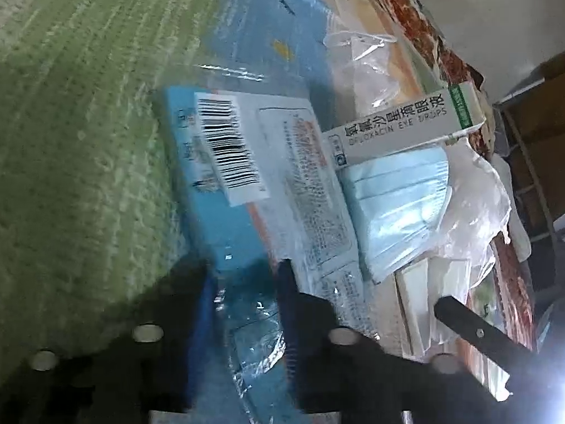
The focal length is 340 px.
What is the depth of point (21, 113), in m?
0.085
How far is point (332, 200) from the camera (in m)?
0.169
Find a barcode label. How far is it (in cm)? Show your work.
Location: (218, 116)
Edge pixels: (210, 93), (247, 202)
Size in the image = √((247 - 210)² + (202 - 93)²) = 115 px
Actual size ≈ 4.6 cm
Depth = focal length · actual size / size in the image = 340 · 4.6 / 115 = 13.6 cm
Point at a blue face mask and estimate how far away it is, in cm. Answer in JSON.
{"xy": [397, 196], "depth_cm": 18.0}
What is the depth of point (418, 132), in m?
0.165
